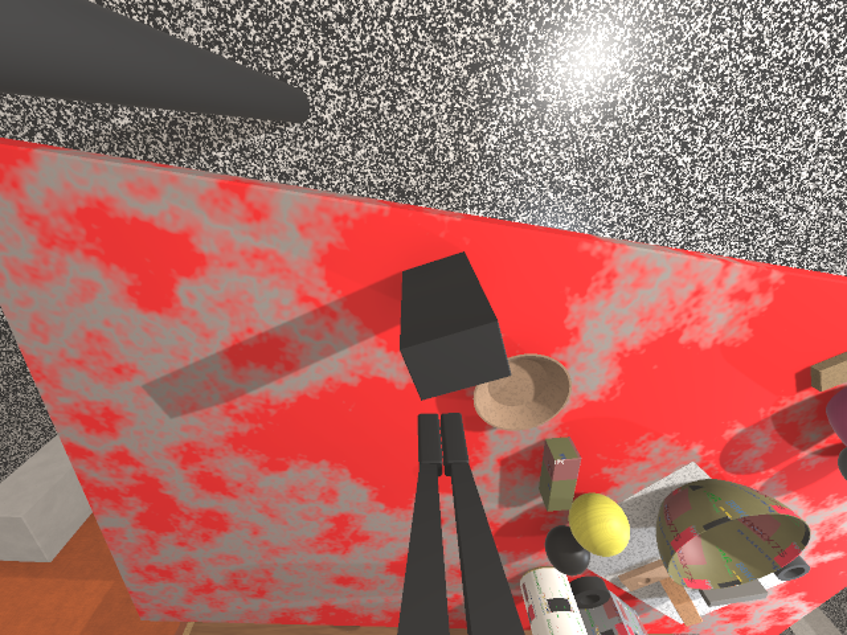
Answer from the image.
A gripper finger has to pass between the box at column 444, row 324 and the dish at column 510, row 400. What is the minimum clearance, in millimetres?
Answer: Approx. 68mm.
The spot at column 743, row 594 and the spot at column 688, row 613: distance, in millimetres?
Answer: Approx. 109mm.
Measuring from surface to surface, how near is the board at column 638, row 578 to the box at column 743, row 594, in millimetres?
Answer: Approx. 91mm.
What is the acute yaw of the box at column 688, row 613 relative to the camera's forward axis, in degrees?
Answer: Approx. 28°.
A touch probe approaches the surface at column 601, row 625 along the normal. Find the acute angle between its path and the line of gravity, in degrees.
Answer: Approx. 90°.
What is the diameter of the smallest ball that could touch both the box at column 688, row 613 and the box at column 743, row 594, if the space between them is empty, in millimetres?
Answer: Approx. 22mm.
